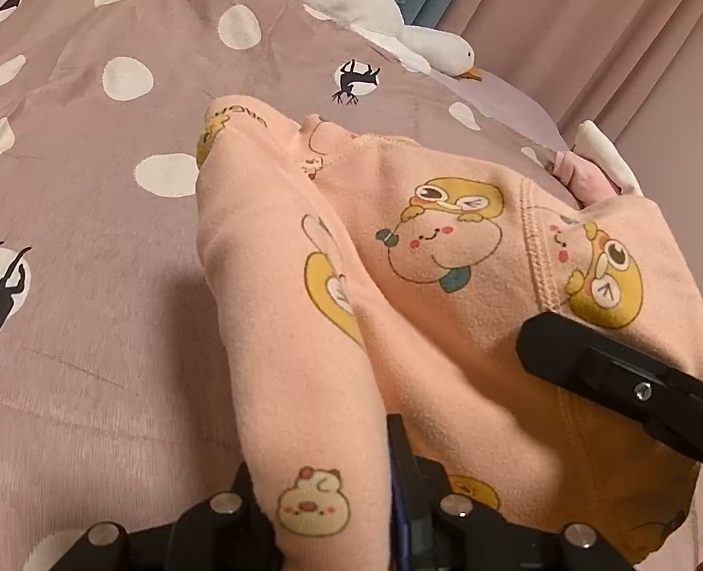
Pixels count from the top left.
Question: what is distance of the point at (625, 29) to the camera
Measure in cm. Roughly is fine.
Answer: Around 105 cm.

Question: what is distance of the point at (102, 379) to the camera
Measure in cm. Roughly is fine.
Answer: Around 18 cm.

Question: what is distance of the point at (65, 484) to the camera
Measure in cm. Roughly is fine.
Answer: Around 13 cm.

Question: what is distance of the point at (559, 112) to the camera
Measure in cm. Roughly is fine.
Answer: Around 133 cm.

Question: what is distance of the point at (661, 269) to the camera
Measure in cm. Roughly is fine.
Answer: Around 10 cm.

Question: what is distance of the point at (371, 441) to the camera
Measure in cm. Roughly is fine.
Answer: Around 8 cm.

